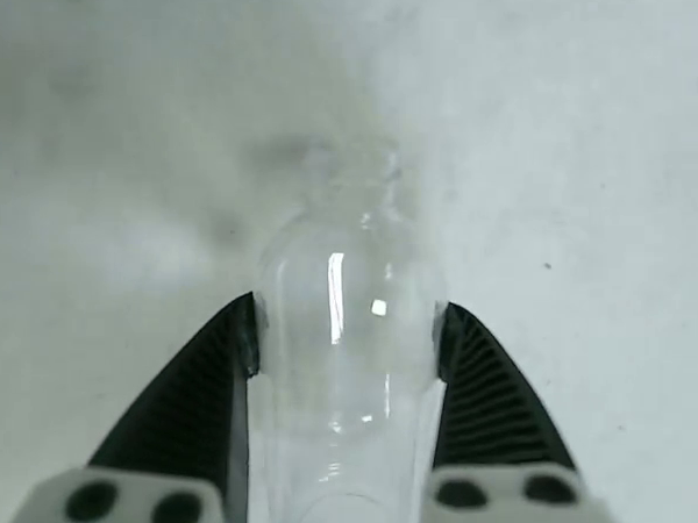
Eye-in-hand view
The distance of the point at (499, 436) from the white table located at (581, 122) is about 8 cm.
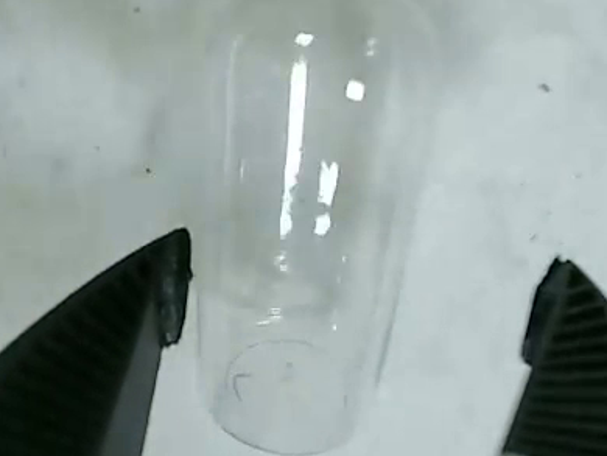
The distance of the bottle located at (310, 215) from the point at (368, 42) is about 4 cm.
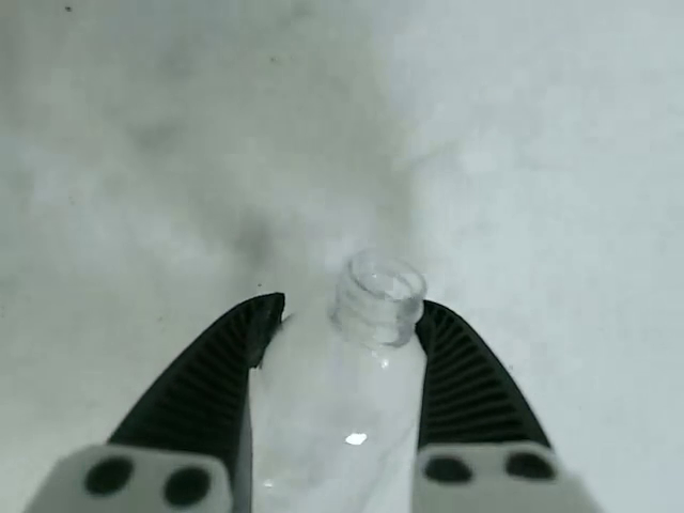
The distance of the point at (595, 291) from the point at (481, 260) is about 4 cm.
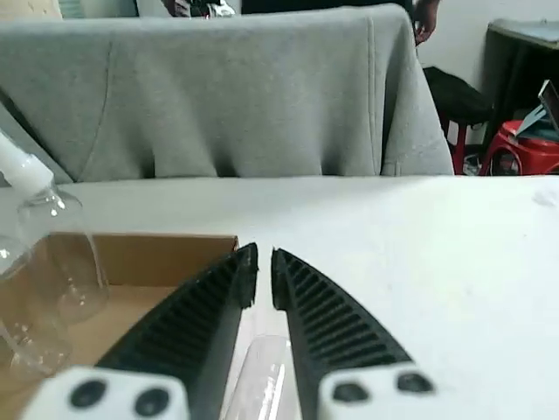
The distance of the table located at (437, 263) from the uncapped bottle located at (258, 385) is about 20 cm.
